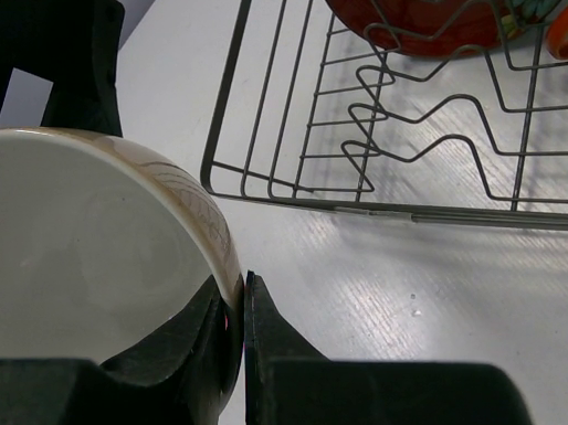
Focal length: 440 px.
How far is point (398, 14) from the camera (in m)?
0.32
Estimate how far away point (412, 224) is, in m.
0.33
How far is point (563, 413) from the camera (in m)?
0.25
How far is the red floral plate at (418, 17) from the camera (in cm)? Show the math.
Real span ≈ 14.5 cm
Opposite edges: (334, 12), (549, 12)
Span in pixels = 549 − 334 = 215 px
Depth = focal length × real span ÷ span in pixels = 440 × 14.5 ÷ 215 = 29.7 cm
